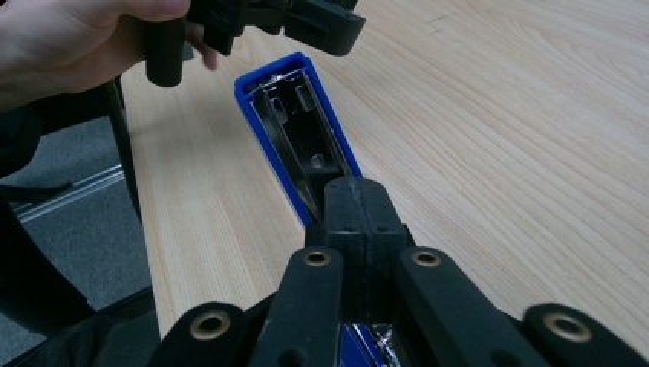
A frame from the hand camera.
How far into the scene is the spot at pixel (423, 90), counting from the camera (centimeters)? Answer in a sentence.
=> From the viewpoint of this photo, the spot at pixel (423, 90) is 26.6 cm away.
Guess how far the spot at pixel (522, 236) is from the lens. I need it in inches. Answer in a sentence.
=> From where the picture was taken, the spot at pixel (522, 236) is about 6.9 in away.
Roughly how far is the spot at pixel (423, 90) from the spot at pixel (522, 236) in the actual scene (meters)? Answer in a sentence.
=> The real-world distance between the spot at pixel (423, 90) and the spot at pixel (522, 236) is approximately 0.139 m.
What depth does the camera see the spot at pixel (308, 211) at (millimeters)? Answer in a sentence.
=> The camera sees the spot at pixel (308, 211) at a depth of 117 mm.
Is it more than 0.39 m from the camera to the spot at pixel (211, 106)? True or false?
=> false
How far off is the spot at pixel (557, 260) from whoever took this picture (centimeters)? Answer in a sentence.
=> The spot at pixel (557, 260) is at a depth of 16.4 cm.
